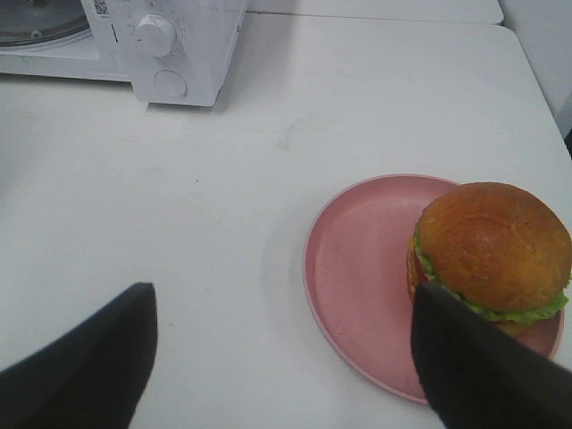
In the real scene, the pink plate at x=357, y=278 and the burger at x=493, y=249 are separated by 13.0 cm, point to point.
Between the surface at x=290, y=225 and the surface at x=447, y=155, the distance is 19.9 cm.
The burger at x=493, y=249 lies at roughly 28.3 cm from the camera.
In this image, the depth of the pink plate at x=357, y=278 is roughly 38.8 cm.
